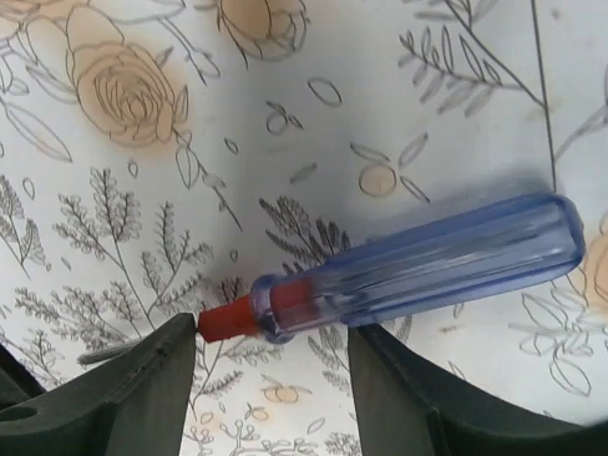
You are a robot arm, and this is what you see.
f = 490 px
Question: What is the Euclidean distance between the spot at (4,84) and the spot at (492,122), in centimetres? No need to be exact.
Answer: around 12 cm

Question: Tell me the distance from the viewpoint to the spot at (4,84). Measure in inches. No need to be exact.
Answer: around 5 in

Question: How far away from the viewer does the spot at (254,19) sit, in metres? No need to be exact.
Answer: around 0.11 m

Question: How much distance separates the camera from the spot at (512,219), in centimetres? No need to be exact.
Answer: around 11 cm

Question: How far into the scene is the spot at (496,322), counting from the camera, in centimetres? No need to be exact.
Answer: around 14 cm

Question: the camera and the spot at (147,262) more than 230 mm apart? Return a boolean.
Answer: false

